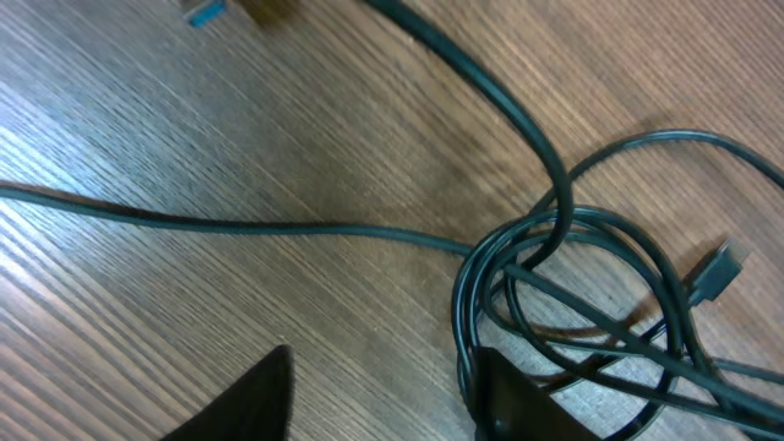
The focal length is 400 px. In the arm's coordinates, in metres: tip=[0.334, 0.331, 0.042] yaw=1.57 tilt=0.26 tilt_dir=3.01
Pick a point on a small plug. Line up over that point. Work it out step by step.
Small plug: at (714, 273)
Spot straight below the gripper: (383, 291)
Gap right in the image ≈ 0.116 m
Gap up in the image ≈ 0.010 m
Image right, in the arm's axes = (cos(yaw), sin(yaw)) = (cos(1.57), sin(1.57)) = (0.001, 1.000)
Image up, in the arm's axes = (-sin(yaw), cos(yaw)) = (-1.000, 0.001)
Move = gap right × image right + gap up × image up = 0.116 × (0.001, 1.000) + 0.010 × (-1.000, 0.001) = (-0.010, 0.116) m
Goal = tip + move = (0.334, 0.331) + (-0.010, 0.116) = (0.324, 0.447) m
Length of the move = √((-0.010)² + 0.116²) = 0.116 m
Lined up before the move (within 0.02 m)? 0.116 ≥ 0.02, so no
